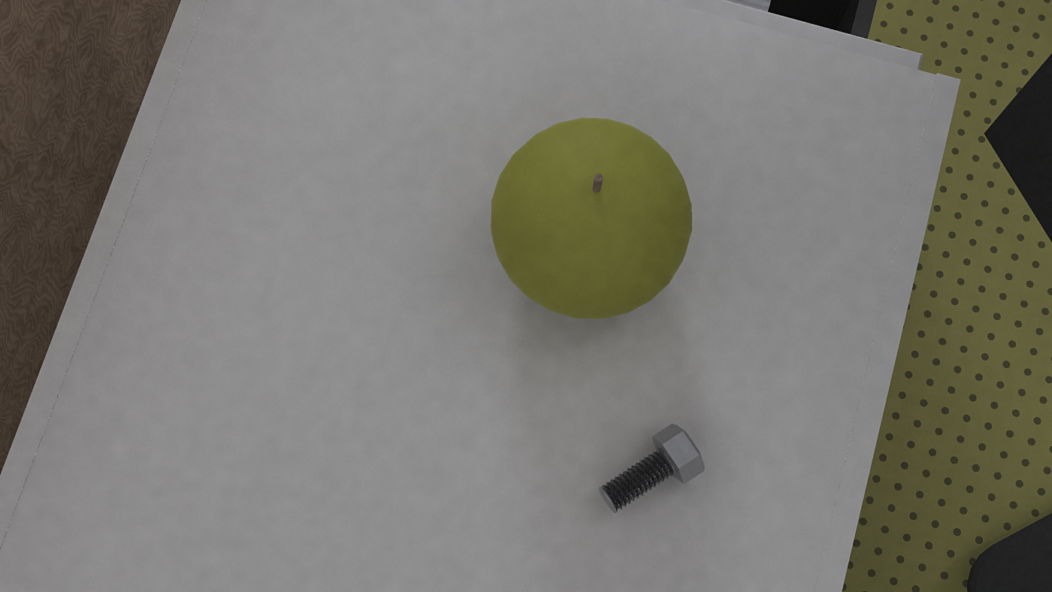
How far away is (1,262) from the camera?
2.095 feet

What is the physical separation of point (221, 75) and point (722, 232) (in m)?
0.178

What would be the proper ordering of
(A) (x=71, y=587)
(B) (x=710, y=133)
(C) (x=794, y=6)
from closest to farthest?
(A) (x=71, y=587)
(B) (x=710, y=133)
(C) (x=794, y=6)

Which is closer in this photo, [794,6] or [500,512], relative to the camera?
[500,512]

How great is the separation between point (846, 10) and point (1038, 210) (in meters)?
0.151

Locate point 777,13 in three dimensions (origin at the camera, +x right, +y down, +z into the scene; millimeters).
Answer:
(128, -144, 787)

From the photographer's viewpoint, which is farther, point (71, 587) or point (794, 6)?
point (794, 6)

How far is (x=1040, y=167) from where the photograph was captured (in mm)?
654

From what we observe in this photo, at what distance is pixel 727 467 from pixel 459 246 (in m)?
0.113

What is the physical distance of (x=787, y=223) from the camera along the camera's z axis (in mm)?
516

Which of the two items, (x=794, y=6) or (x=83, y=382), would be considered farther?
(x=794, y=6)

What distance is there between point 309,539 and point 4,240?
23.1 centimetres

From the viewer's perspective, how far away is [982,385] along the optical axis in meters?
0.776

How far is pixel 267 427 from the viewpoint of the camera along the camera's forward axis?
495mm

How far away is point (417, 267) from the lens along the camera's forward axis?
1.671 feet

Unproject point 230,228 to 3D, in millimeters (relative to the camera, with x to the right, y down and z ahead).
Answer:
(-98, -23, 512)

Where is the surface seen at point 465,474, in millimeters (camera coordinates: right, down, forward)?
(-19, 57, 492)

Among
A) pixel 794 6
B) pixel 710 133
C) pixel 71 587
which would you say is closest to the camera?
pixel 71 587

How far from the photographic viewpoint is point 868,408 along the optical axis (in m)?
0.499

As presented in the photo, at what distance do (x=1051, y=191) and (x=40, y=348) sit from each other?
45.8 centimetres

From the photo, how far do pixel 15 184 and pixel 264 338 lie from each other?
183 mm

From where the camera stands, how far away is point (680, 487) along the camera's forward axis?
0.492 m

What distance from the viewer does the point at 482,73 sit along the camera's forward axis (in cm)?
52.8
